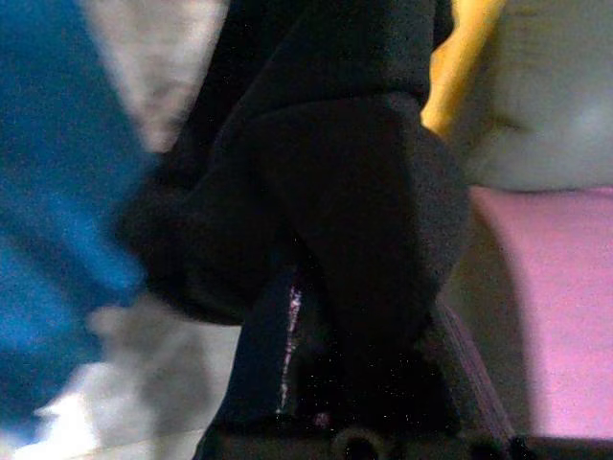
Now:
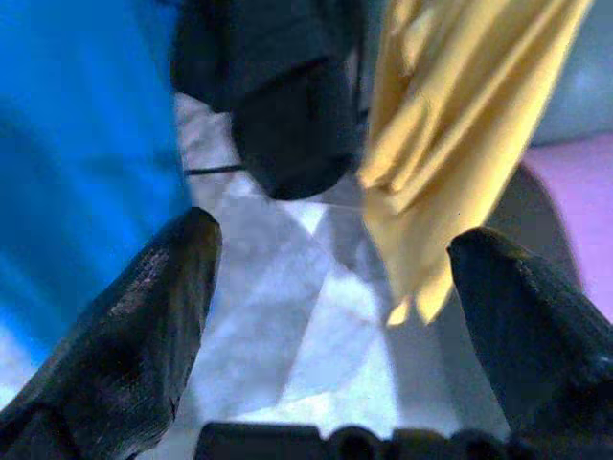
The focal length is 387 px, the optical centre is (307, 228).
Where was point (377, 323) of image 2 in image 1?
hidden
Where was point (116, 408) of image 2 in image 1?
on the gripper
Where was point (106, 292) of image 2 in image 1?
on the gripper
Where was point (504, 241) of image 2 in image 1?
on the gripper
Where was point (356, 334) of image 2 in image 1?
hidden
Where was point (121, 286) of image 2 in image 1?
on the gripper
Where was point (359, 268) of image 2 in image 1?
hidden
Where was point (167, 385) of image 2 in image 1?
on the gripper
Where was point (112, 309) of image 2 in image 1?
on the gripper
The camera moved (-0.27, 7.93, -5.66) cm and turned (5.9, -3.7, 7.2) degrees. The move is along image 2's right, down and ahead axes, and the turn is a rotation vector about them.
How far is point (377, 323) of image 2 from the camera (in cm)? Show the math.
In image 1: hidden, so can't triangulate
Depth by eye ≈ 74.7 cm
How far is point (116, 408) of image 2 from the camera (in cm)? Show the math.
In image 1: it moves with the camera, so can't triangulate
Depth by eye ≈ 5.9 cm
